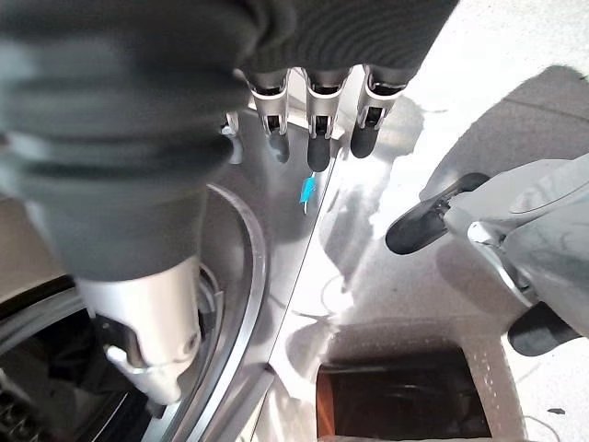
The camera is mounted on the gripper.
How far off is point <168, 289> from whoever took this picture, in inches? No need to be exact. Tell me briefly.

From the viewpoint of this photo, point <168, 289> is 3 inches away.

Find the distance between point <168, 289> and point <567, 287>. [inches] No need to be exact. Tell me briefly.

Going straight from point <168, 289> to point <567, 287> covers 10 inches.

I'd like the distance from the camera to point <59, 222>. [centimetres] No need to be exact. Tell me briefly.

Point <59, 222> is at a depth of 6 centimetres.

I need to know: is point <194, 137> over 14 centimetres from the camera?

No.

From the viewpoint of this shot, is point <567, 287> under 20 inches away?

Yes.

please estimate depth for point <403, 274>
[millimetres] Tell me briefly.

The distance from the camera to point <403, 274> is 573 millimetres.

